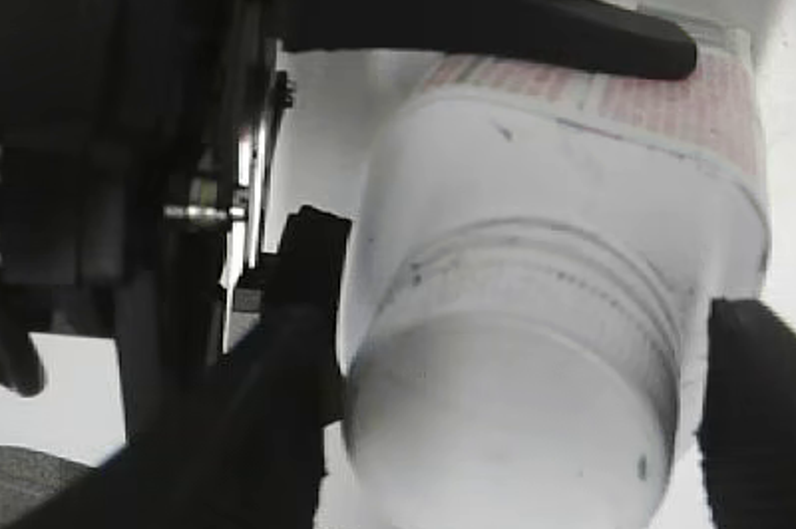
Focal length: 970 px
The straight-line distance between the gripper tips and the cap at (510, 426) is 1.7 centimetres.
